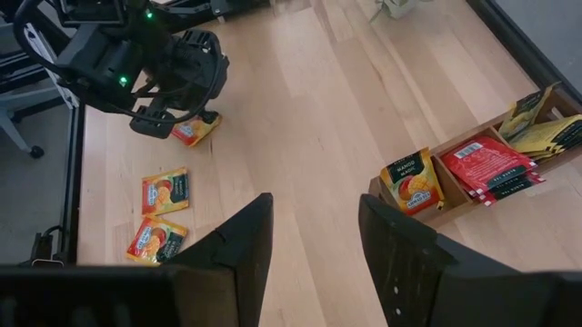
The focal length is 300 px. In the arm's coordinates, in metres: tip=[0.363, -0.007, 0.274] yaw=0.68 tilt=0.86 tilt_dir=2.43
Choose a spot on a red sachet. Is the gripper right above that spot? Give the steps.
Red sachet: pixel (484, 163)
Spot straight below the gripper: (346, 283)
Gap right in the picture ≈ 0.165 m
Gap up in the picture ≈ 0.118 m
Picture right, in the arm's axes = (cos(yaw), sin(yaw)) = (cos(0.68), sin(0.68)) = (0.778, 0.629)
Picture up, in the arm's axes = (-sin(yaw), cos(yaw)) = (-0.629, 0.778)
Move = gap right × picture right + gap up × picture up = 0.165 × (0.778, 0.629) + 0.118 × (-0.629, 0.778) = (0.054, 0.196) m
New position = tip + move = (0.363, -0.007) + (0.054, 0.196) = (0.417, 0.189) m
Distance to move = √(0.054² + 0.196²) = 0.203 m
Lined up (within 0.02 m)? 0.203 ≥ 0.02, so no
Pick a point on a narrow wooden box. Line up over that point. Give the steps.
Narrow wooden box: pixel (560, 107)
Spot straight below the gripper: (346, 283)
Gap right in the picture ≈ 0.267 m
Gap up in the picture ≈ 0.185 m
Picture right, in the arm's axes = (cos(yaw), sin(yaw)) = (cos(0.68), sin(0.68)) = (0.778, 0.629)
Picture up, in the arm's axes = (-sin(yaw), cos(yaw)) = (-0.629, 0.778)
Move = gap right × picture right + gap up × picture up = 0.267 × (0.778, 0.629) + 0.185 × (-0.629, 0.778) = (0.091, 0.312) m
New position = tip + move = (0.363, -0.007) + (0.091, 0.312) = (0.454, 0.305) m
Distance to move = √(0.091² + 0.312²) = 0.325 m
Lined up before the move (within 0.02 m)? 0.325 ≥ 0.02, so no
